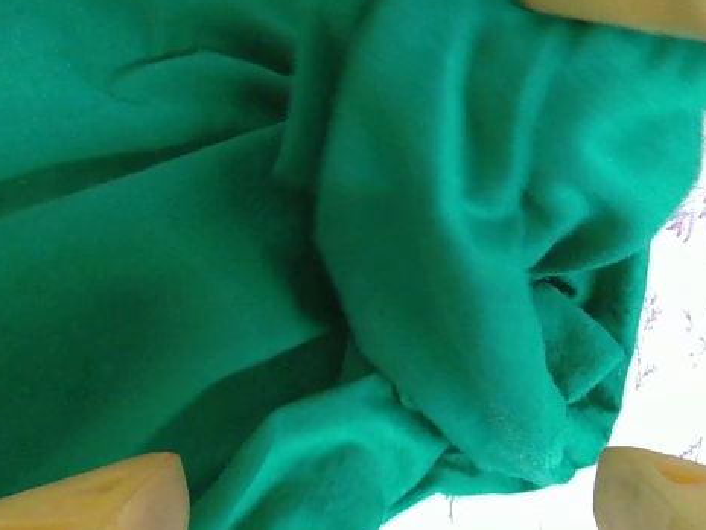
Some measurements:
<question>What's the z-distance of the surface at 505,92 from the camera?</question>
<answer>10.4 centimetres</answer>
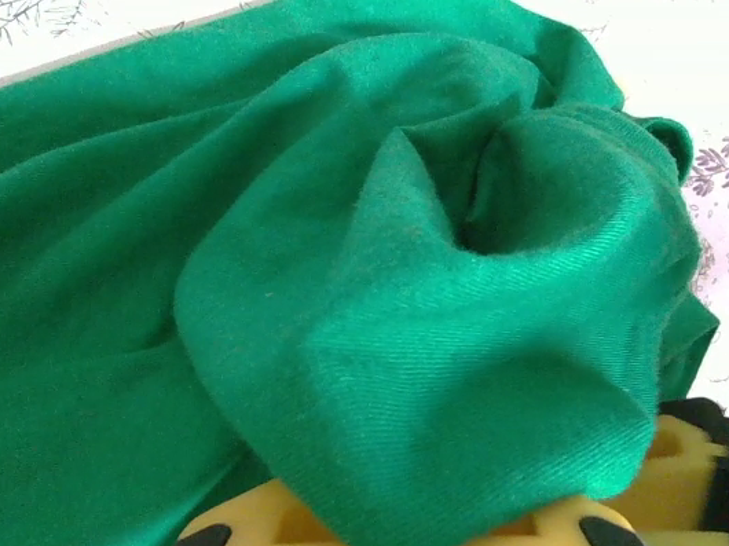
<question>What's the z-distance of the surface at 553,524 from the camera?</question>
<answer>6.2 centimetres</answer>
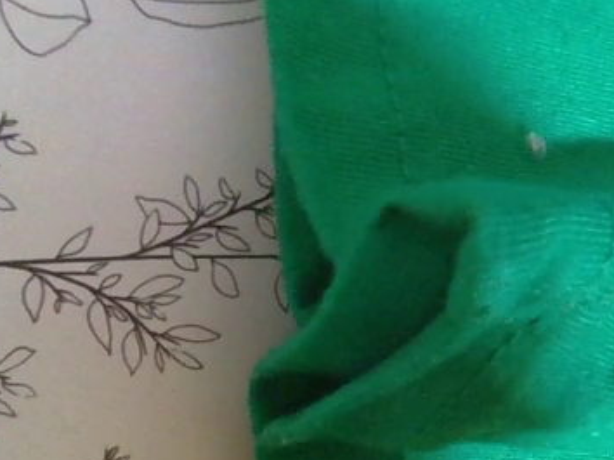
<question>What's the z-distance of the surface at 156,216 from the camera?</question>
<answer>8.0 centimetres</answer>
